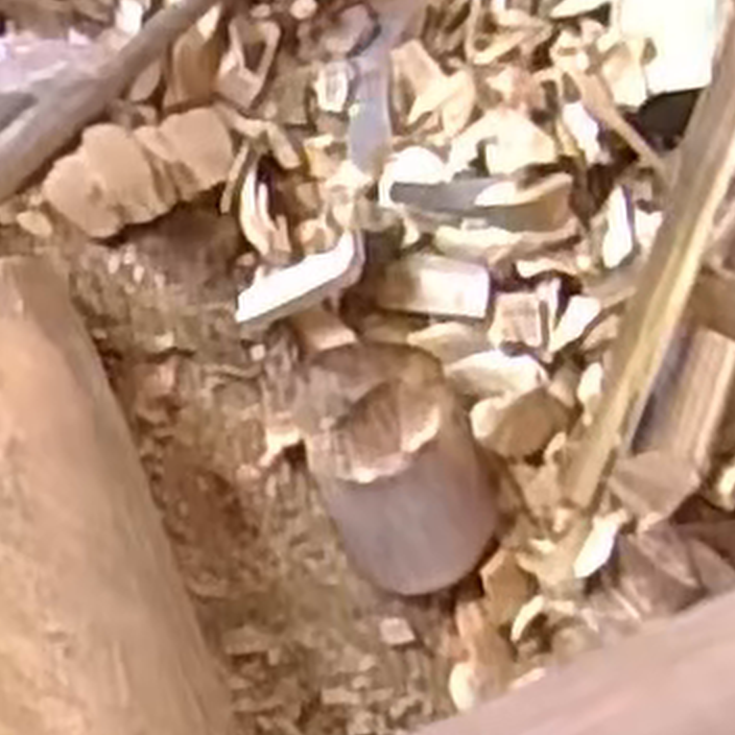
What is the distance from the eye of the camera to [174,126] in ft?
1.421

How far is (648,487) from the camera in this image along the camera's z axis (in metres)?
0.387

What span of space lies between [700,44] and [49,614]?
0.196 meters

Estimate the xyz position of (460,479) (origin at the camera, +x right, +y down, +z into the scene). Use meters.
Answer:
(0.024, 0.028, 0.411)

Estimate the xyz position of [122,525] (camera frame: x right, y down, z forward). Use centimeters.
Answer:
(-5.7, 3.6, 38.3)

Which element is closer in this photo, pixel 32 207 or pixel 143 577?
pixel 143 577

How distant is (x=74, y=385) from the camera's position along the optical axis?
39.1 cm

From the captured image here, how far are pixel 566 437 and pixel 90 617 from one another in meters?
0.121

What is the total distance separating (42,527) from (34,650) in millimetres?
27

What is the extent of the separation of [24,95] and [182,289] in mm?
66

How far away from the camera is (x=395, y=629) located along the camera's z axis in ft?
1.372

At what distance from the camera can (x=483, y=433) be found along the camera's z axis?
410mm

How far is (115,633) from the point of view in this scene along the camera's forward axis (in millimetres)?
374

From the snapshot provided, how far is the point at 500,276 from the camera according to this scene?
0.406m

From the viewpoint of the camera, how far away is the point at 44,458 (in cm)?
38.1

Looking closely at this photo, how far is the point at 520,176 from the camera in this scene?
0.395 meters

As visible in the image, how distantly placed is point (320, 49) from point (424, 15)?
3.0cm

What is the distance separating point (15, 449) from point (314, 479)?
0.264ft

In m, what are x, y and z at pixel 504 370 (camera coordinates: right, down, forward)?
(0.035, 0.001, 0.413)
